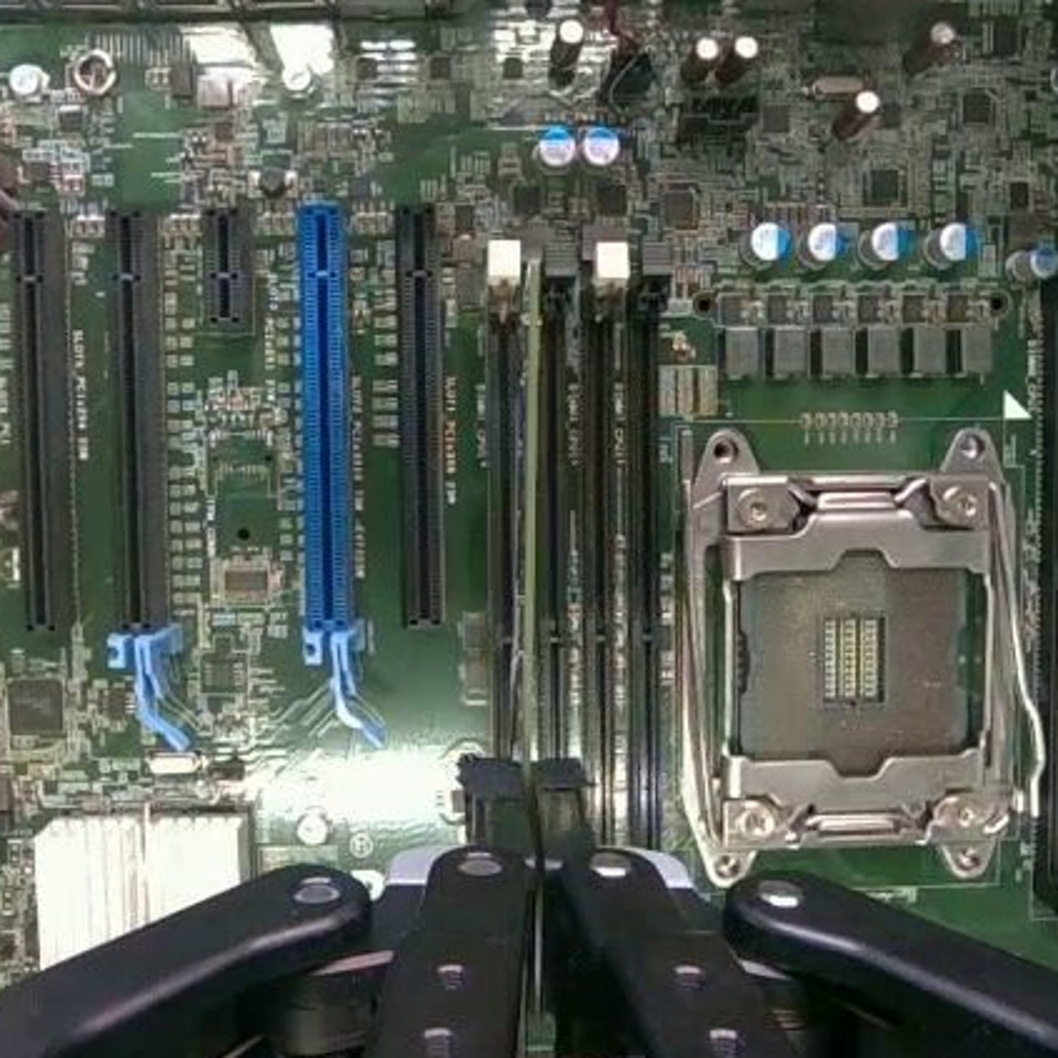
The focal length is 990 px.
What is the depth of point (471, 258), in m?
0.217
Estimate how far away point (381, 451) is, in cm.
21.9
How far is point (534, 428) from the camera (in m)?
0.216
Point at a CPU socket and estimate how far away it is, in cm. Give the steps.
Location: (854, 694)
Opposite edges: (853, 474), (864, 844)
Apparent span = √((864 − 853)² + (844 − 474)²) = 370 px
Physical span ≈ 8.3 cm
Distance from the camera = focal length × physical span ÷ apparent span = 990 × 8.3 ÷ 370 = 22.2 cm
